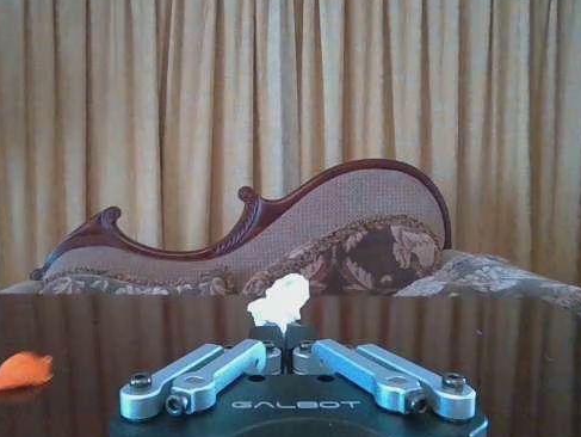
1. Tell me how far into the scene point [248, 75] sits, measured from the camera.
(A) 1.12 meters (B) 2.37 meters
B
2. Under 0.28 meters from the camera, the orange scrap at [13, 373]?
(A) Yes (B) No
B
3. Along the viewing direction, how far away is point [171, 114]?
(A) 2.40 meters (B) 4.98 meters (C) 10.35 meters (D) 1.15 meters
A
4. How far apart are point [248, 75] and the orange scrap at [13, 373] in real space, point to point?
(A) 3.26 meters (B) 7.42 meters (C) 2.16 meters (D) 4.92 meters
C
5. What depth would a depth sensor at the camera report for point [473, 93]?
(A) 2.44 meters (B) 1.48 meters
A
